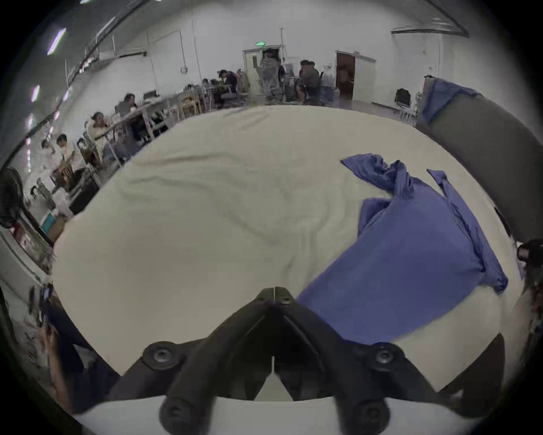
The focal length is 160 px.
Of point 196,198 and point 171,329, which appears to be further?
point 196,198

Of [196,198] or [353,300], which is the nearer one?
[353,300]

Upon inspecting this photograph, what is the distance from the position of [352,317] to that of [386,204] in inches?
9.44

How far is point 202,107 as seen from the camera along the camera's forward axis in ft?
12.96

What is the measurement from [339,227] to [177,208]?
323 millimetres

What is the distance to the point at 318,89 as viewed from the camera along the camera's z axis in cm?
306.9

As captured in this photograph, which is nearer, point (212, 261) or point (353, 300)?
point (353, 300)

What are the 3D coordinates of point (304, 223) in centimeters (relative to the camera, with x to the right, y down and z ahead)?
(5.5, 0.9, 26.5)

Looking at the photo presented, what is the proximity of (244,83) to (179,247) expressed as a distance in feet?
18.47

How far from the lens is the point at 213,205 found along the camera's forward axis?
30.7 centimetres

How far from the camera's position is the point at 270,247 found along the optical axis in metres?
0.24

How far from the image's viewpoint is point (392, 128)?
70.7 cm

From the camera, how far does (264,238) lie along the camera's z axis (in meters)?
0.25

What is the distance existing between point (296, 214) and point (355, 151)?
35.1cm

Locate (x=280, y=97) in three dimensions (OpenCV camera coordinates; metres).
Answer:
(0.224, -2.925, 3.221)

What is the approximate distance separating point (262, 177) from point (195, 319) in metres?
0.30

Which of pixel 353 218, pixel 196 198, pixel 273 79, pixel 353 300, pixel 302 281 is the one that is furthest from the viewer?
pixel 273 79

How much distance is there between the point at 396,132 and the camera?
0.64m

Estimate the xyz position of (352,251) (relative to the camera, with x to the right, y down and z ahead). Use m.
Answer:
(0.119, 0.049, 0.216)

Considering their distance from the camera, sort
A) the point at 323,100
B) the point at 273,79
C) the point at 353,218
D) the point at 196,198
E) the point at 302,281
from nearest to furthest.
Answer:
the point at 302,281
the point at 353,218
the point at 196,198
the point at 273,79
the point at 323,100

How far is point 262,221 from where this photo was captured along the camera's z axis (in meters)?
0.27

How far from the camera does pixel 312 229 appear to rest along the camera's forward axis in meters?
0.26

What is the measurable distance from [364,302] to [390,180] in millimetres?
300
